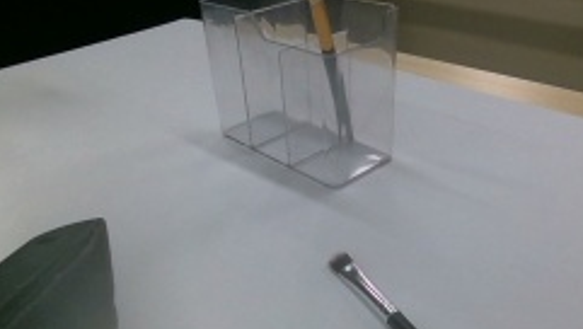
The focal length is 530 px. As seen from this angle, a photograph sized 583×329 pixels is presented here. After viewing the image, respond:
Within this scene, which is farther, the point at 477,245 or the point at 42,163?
the point at 42,163

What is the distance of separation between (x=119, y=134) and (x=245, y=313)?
238mm

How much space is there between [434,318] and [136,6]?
110.0 cm

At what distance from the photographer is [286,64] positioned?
0.311 m

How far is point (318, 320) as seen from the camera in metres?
0.230

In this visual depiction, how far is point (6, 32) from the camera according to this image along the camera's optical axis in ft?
3.345

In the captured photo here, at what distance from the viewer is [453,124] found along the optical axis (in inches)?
15.52

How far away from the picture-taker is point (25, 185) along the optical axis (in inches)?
14.22

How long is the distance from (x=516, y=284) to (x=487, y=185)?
9.1cm

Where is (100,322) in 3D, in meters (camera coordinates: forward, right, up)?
(0.083, -0.031, -0.025)

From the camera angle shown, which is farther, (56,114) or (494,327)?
(56,114)

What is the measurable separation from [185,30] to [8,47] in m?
0.522

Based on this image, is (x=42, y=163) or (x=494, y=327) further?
(x=42, y=163)

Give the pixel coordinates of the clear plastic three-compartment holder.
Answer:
(301, 85)

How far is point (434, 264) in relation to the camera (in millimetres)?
256

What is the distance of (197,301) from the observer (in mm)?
247

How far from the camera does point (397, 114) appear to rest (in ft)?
1.365

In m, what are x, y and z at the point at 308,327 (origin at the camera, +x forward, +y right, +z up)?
(0.226, 0.008, -0.072)
